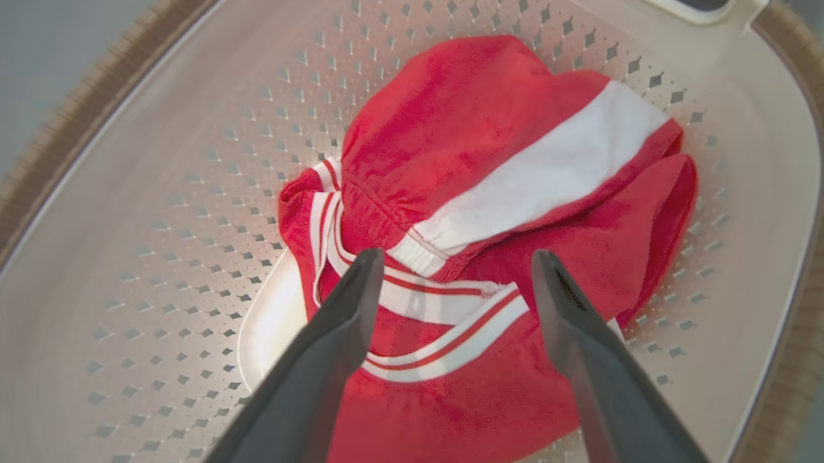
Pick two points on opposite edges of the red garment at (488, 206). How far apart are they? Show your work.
Physical size ≈ 21.2 cm
Edges: (460, 39), (531, 452)
Size in the image = √((531 - 460)² + (452 - 39)²) = 419 px
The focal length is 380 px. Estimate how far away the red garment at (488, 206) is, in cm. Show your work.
Distance = focal length × physical size / size in the image = 380 × 21.2 / 419 = 19.2 cm
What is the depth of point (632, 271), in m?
0.174
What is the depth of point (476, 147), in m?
0.181
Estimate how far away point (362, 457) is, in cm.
18.6
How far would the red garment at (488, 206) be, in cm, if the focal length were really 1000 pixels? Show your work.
Distance = focal length × physical size / size in the image = 1000 × 21.2 / 419 = 50.6 cm
